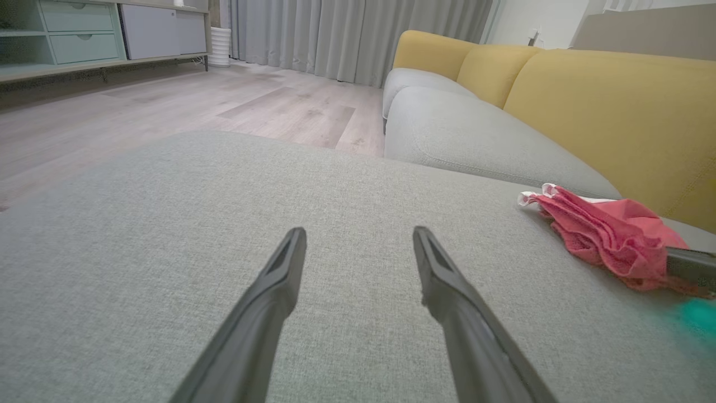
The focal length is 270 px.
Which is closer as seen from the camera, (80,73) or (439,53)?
(80,73)

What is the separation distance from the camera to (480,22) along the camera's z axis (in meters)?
3.144

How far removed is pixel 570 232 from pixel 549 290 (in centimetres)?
9.1

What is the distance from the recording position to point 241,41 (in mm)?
3367

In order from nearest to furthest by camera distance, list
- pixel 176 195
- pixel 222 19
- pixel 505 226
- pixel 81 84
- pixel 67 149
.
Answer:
1. pixel 176 195
2. pixel 505 226
3. pixel 67 149
4. pixel 81 84
5. pixel 222 19

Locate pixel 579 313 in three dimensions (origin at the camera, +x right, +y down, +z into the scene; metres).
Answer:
(0.180, 0.080, 0.215)

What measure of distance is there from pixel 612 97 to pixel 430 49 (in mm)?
2097

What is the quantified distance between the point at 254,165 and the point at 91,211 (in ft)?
0.538

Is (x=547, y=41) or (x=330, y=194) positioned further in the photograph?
(x=547, y=41)

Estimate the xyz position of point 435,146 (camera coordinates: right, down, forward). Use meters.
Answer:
(0.188, -0.163, 0.661)

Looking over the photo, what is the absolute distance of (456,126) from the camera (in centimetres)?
79.9

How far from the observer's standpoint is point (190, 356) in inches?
5.97

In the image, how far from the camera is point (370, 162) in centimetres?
41.8

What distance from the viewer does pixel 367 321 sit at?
185 mm

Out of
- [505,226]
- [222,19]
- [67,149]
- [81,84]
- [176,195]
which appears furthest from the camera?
[222,19]

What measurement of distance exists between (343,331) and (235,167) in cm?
24.7

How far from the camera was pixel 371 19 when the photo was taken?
319.6 centimetres

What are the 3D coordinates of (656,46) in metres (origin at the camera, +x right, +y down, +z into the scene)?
(1.176, -0.664, 0.990)

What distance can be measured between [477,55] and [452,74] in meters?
0.416

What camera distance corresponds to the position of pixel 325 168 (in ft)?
1.199

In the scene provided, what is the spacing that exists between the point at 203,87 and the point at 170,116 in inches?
32.22

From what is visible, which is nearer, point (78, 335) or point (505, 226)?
point (78, 335)

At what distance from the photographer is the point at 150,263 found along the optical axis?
195mm
